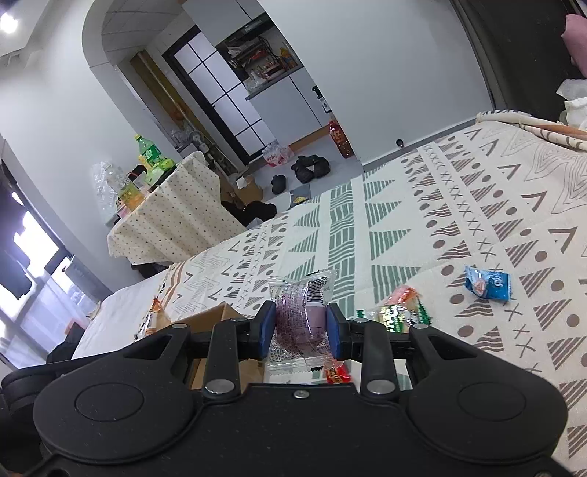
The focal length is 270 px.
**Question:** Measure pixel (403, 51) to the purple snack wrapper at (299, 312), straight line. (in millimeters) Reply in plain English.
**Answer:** My estimate is 1479 mm.

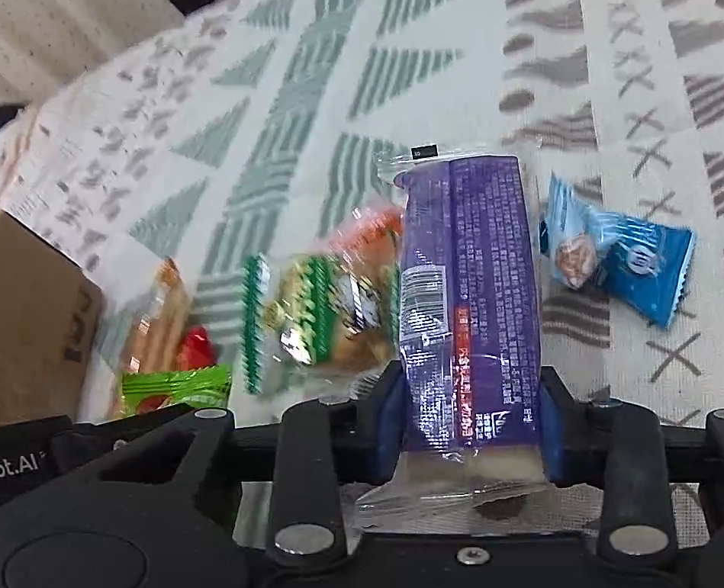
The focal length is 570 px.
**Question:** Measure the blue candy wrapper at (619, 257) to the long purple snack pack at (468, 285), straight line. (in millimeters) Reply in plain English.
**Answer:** My estimate is 66 mm.

